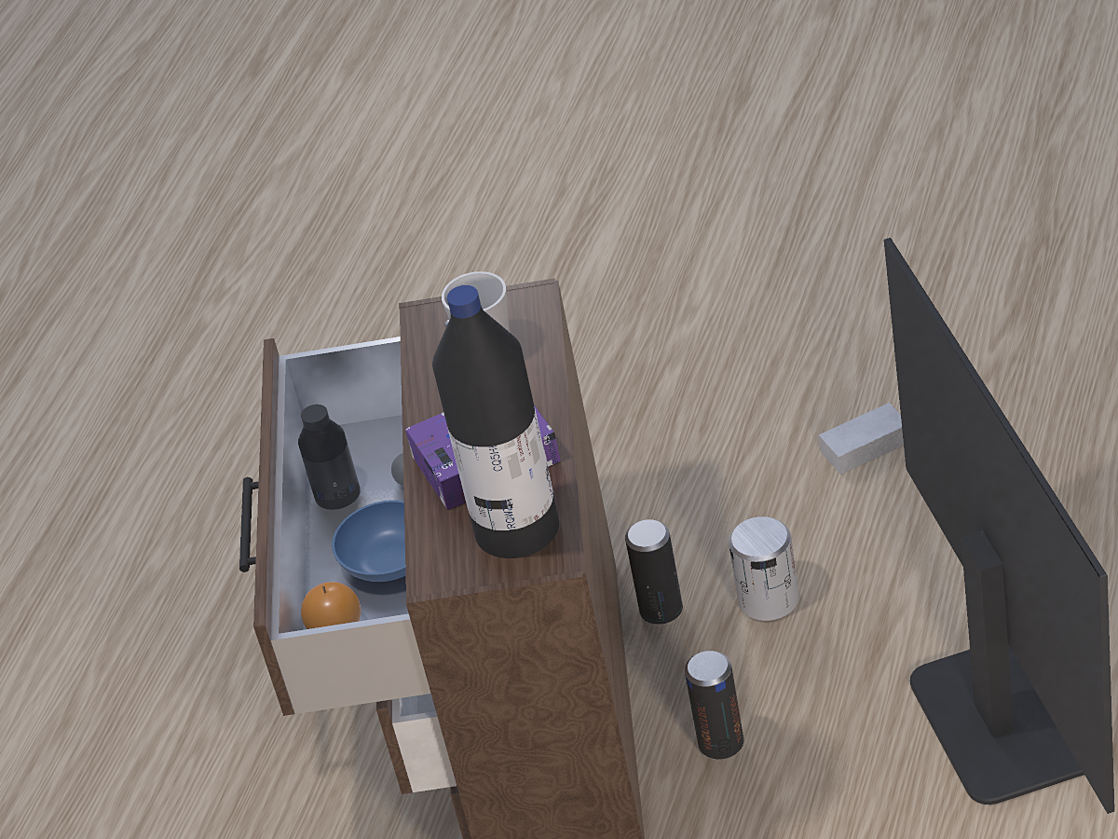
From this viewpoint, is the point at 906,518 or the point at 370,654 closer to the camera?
the point at 370,654

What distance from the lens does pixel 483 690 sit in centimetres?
280.0

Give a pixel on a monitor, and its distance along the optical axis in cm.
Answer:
[1006, 579], 287.6 cm

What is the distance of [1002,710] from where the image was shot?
3.017 meters

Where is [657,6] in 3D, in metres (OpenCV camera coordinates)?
(0.155, -0.648, 4.252)

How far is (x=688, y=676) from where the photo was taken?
9.905 feet

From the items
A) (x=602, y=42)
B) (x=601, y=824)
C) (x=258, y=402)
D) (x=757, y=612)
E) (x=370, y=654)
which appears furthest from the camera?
(x=602, y=42)

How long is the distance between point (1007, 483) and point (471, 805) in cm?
67.5

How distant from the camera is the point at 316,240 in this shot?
394.1 centimetres

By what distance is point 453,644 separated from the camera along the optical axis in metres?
2.753

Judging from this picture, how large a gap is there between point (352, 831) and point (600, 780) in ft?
1.159

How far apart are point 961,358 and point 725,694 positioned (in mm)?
494

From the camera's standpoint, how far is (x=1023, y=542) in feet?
9.064

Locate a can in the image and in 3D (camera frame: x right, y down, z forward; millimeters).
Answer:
(764, 568), at (241, 175, 3178)

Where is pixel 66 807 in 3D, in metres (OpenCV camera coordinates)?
(-0.582, 0.459, 3.197)

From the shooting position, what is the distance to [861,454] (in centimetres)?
340.4

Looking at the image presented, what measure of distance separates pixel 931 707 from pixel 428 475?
0.676 meters

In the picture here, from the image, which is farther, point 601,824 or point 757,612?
point 757,612

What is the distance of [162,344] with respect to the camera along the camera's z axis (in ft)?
12.527
